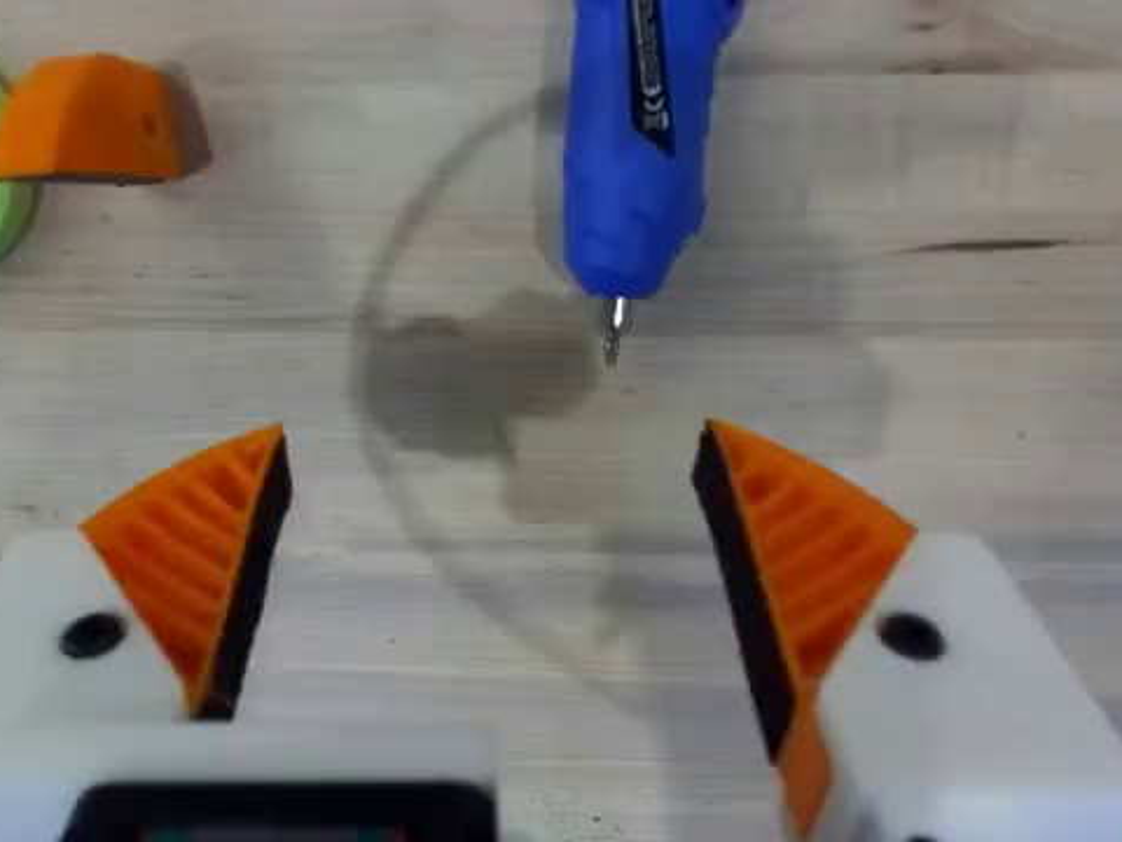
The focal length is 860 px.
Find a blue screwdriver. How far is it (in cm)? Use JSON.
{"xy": [639, 141], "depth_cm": 26.5}
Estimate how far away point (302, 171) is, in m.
0.318
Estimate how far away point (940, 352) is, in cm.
31.8
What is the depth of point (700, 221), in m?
0.289
